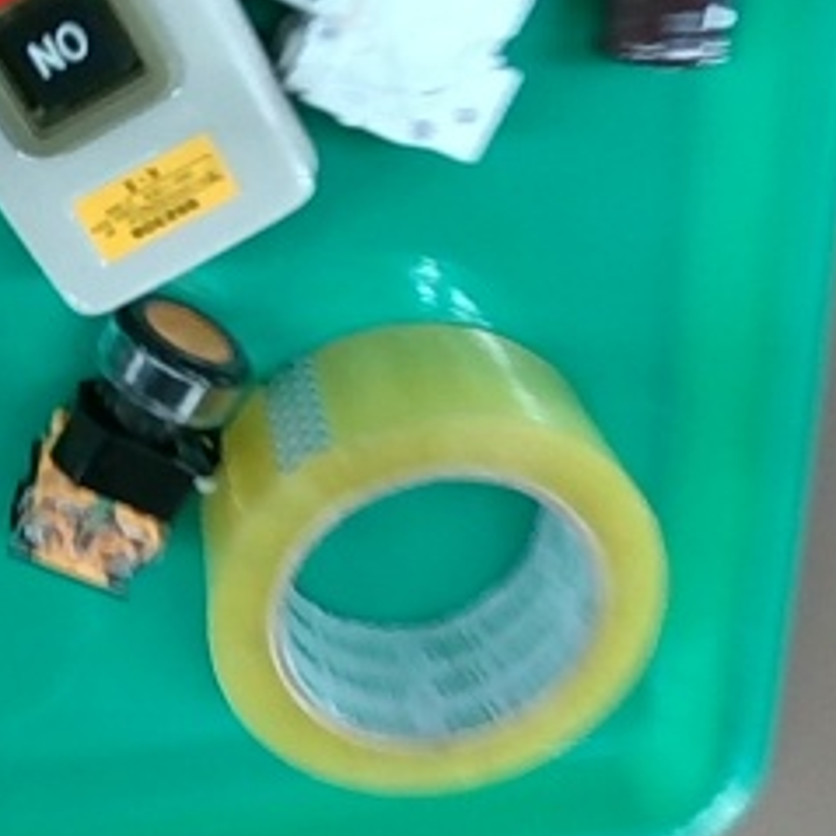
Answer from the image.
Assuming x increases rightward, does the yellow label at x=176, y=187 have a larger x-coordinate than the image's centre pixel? no
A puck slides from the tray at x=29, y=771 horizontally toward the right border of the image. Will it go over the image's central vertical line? yes
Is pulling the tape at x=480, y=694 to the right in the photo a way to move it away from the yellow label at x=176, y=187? yes
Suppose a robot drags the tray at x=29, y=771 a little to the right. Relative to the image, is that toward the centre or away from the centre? toward the centre
